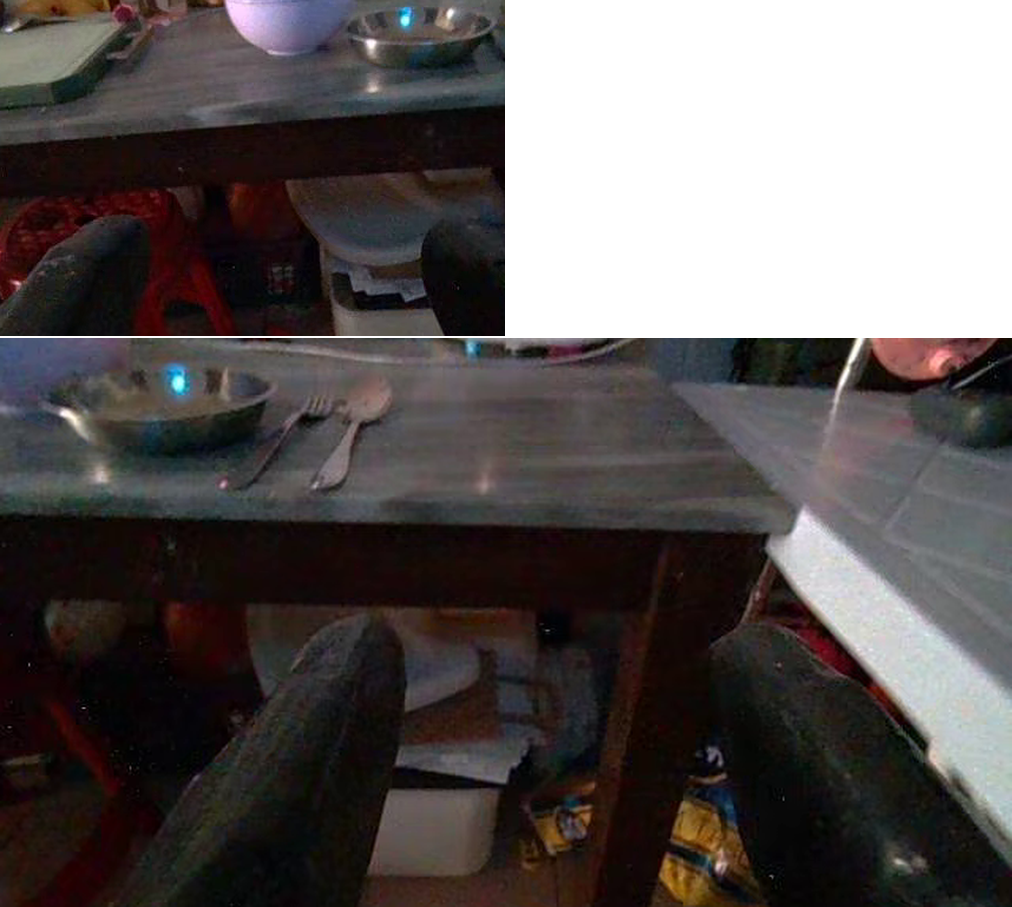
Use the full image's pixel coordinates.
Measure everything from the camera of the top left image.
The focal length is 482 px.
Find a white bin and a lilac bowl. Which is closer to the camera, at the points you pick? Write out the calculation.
White bin: pixel (383, 285), depth: about 89.1 cm
Lilac bowl: pixel (289, 12), depth: about 44.7 cm
Comparison: 44.7 < 89.1
Answer: lilac bowl
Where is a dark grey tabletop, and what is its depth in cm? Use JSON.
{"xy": [229, 86], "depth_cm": 42.7}
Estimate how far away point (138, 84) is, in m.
0.458
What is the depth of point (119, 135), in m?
0.412
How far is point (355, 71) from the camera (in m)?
0.428
